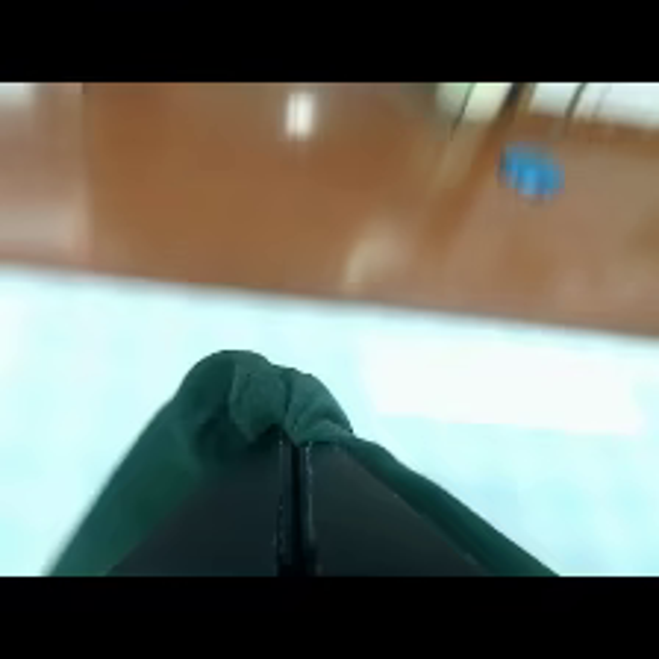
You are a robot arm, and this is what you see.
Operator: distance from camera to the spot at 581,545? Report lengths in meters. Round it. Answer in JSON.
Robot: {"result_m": 0.66}
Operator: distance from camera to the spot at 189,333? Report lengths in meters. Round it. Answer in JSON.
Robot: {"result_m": 0.70}
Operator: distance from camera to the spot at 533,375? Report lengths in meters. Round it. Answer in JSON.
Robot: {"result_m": 0.77}
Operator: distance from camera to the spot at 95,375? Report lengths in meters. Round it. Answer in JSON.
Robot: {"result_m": 0.65}
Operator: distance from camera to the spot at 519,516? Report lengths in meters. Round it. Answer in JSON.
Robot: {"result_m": 0.66}
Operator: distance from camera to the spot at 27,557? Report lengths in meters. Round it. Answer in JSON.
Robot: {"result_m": 0.54}
